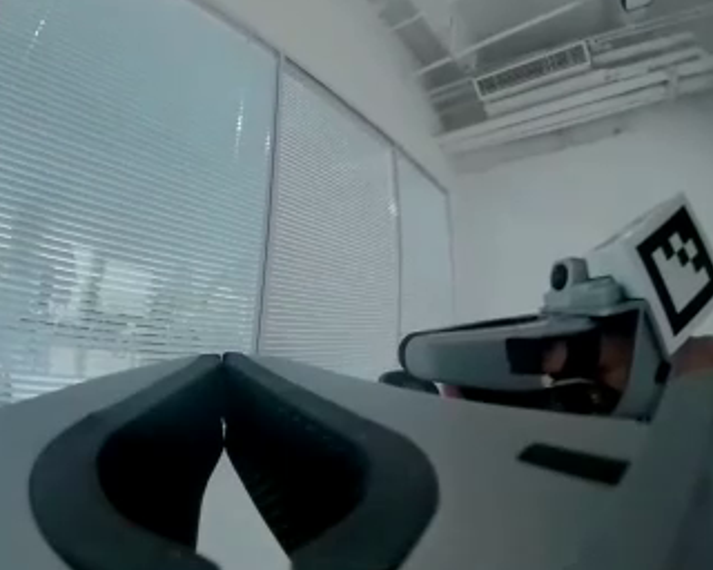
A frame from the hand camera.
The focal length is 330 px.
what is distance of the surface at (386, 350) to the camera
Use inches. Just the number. 78.5
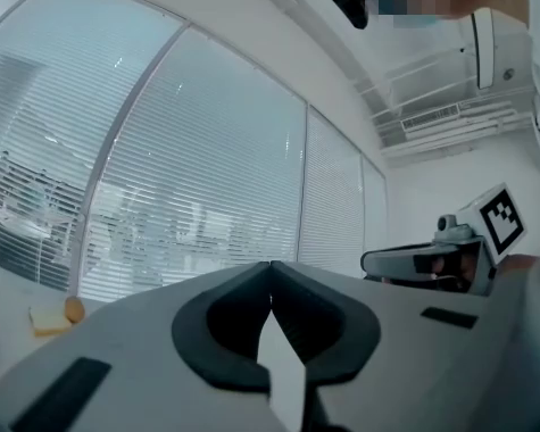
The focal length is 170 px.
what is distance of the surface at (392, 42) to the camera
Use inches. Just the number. 47.0
